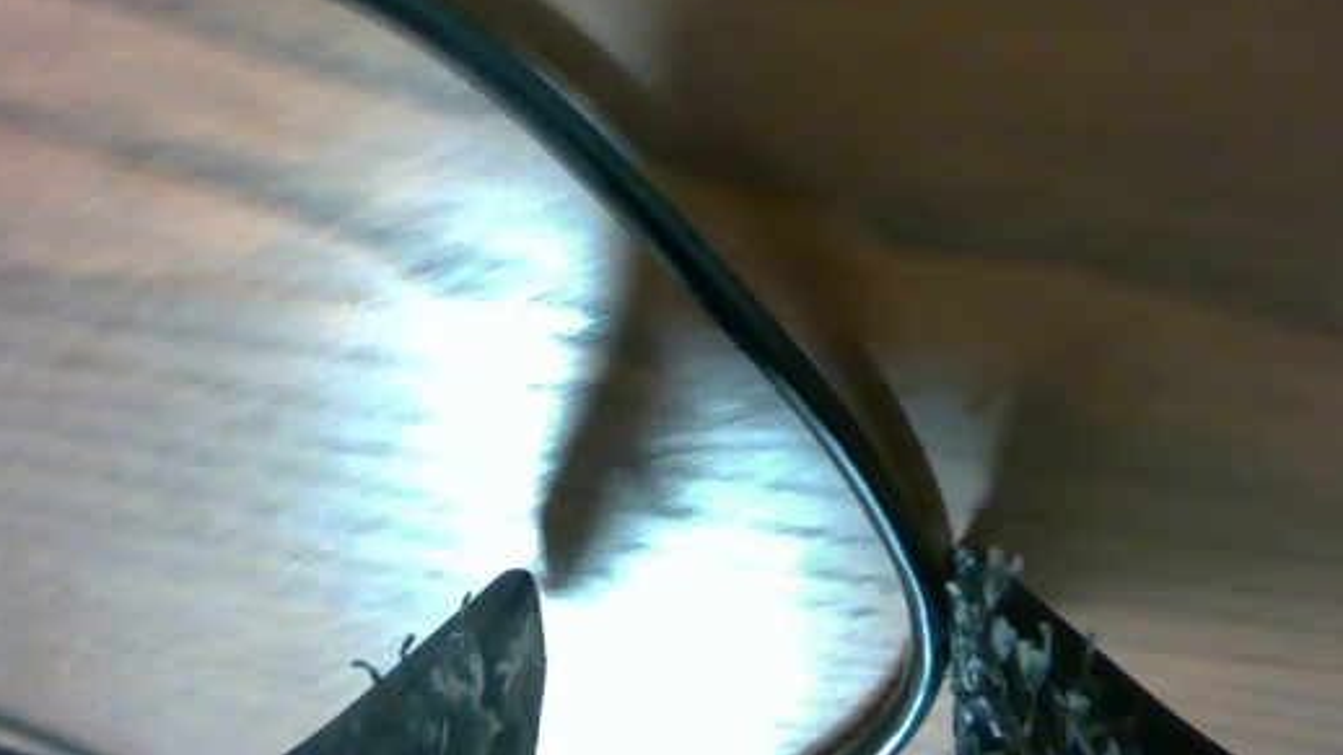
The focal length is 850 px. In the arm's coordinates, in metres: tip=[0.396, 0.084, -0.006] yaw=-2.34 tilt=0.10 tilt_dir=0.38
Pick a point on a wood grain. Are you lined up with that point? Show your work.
Wood grain: at (1105, 146)
Spot straight below the gripper: (730, 618)
Gap right in the image ≈ 0.033 m
Gap up in the image ≈ 0.057 m
Image right, in the arm's axes = (cos(yaw), sin(yaw)) = (cos(-2.34), sin(-2.34)) = (-0.696, -0.718)
Image up, in the arm's axes = (-sin(yaw), cos(yaw)) = (0.718, -0.696)
Move = gap right * image right + gap up * image up = 0.033 * (-0.696, -0.718) + 0.057 * (0.718, -0.696) = (0.018, -0.063) m
New position = tip + move = (0.396, 0.084) + (0.018, -0.063) = (0.414, 0.021) m
Length of the move = sqrt(0.018^2 + (-0.063)^2) = 0.066 m
Lined up (within 0.02 m)? 0.066 >= 0.02, so no
